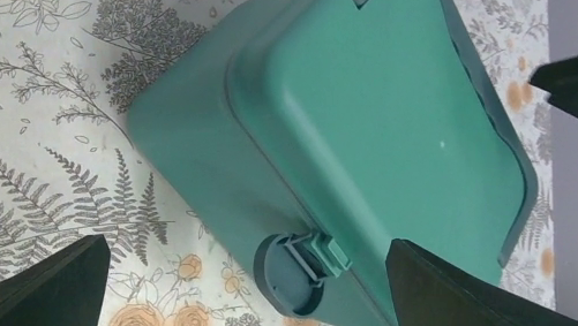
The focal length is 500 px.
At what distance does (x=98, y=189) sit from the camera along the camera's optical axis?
300mm

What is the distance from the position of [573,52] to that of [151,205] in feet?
2.414

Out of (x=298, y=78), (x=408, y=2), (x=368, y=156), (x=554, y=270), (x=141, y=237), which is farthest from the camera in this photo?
(x=554, y=270)

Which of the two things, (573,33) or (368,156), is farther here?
(573,33)

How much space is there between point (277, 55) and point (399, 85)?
7.5 centimetres

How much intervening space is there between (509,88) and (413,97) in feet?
1.540

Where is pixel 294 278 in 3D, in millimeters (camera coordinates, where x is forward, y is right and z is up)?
(260, 3, -61)

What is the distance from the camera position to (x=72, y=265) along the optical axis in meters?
0.115

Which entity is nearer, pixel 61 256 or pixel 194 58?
pixel 61 256

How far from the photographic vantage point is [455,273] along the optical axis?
11.3 cm

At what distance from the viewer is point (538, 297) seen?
2.258ft

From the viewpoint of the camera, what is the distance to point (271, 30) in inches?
8.49

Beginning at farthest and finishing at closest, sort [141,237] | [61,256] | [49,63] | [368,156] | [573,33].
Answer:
1. [573,33]
2. [141,237]
3. [49,63]
4. [368,156]
5. [61,256]

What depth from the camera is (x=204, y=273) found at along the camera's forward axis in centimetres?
34.6

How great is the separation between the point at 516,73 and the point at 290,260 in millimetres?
545

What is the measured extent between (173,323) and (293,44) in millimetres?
214

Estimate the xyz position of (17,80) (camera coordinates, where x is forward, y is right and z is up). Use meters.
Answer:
(0.274, -0.155, 0.048)

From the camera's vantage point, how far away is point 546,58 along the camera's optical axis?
0.748 metres

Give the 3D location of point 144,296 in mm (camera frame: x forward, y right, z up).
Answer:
(315, -95, -88)

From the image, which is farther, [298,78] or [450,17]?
[450,17]

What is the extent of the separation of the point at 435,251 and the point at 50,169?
22.2cm

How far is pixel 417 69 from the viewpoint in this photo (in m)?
0.261

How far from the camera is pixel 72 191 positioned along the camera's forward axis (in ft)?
0.951
